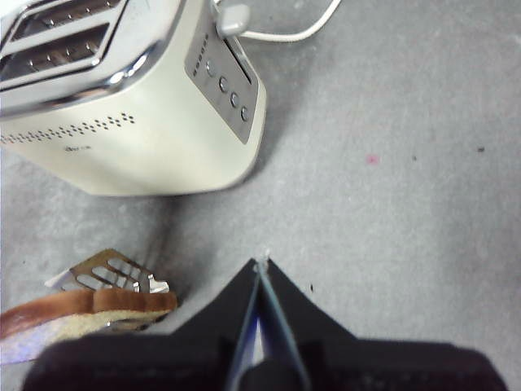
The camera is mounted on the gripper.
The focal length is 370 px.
Query: Q: how far are the fingertips from the button at column 234, row 98 in centimeters? Tell me briefly.
Result: 23.4 cm away.
Query: Work out how much the end effector should move sideways and vertically to point at the toaster. (in centimeters) Tell me briefly.
Result: Go 9.7 cm to the left and 4.2 cm up.
Query: Teleop check — nudging the hand 7.3 cm forward, would it still be short of the toaster?
Result: yes
